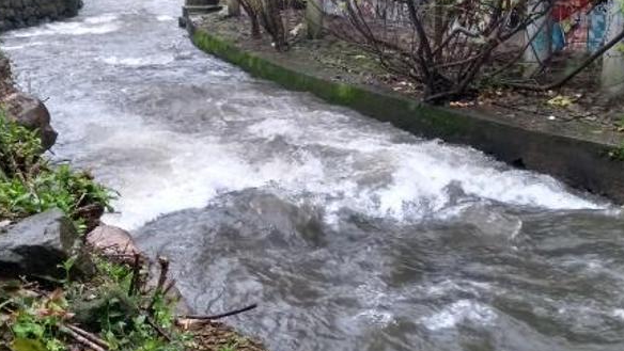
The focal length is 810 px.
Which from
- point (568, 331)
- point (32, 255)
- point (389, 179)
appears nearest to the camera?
point (32, 255)

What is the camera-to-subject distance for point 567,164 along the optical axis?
8183 millimetres

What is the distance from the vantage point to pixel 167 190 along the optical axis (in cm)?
777

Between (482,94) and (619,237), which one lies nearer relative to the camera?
(619,237)

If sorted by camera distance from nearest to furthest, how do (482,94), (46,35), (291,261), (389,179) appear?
(291,261), (389,179), (482,94), (46,35)

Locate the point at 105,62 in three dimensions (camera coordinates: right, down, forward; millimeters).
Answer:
(-3972, -2176, 15250)

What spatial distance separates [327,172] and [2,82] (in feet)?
11.1

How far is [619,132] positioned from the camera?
821 cm

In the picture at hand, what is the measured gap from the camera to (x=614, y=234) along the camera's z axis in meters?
6.85

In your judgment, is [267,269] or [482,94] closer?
[267,269]

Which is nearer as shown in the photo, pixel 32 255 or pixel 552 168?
pixel 32 255

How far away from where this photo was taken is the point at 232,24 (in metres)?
17.5

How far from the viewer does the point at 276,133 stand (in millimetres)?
9909

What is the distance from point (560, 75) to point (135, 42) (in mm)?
10661

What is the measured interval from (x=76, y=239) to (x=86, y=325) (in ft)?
1.82

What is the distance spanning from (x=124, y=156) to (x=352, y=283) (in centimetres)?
393

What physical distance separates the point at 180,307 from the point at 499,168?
5311 mm

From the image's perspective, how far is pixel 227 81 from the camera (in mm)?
13295

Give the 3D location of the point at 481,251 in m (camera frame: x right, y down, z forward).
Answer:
(1.37, 0.61, 6.62)

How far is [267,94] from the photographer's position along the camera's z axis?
12232 millimetres

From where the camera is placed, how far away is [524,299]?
572cm

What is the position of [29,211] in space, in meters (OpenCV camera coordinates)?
(-1.37, 0.18, 3.85)

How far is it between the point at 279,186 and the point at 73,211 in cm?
397
